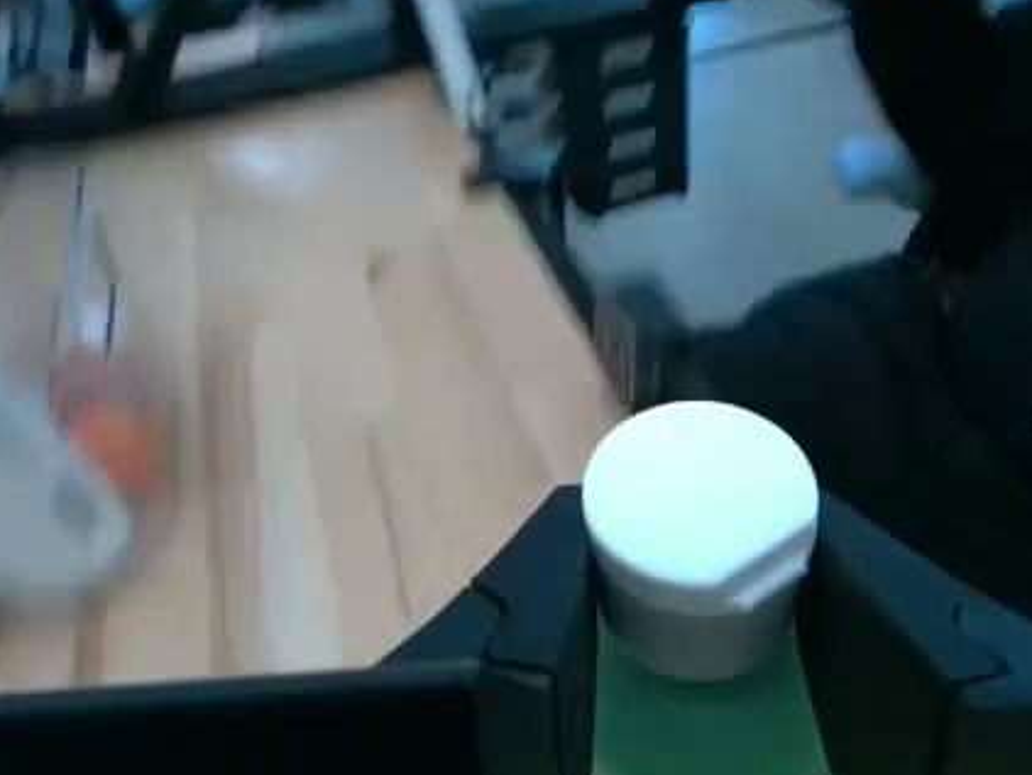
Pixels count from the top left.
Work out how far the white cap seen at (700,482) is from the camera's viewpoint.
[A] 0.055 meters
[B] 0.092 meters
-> B
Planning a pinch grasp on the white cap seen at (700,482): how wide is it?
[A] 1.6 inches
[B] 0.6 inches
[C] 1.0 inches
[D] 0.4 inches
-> C
